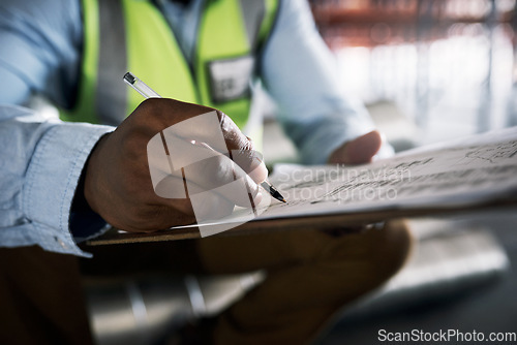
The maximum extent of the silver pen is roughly 14.2 cm.
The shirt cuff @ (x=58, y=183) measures 6.3 cm across.
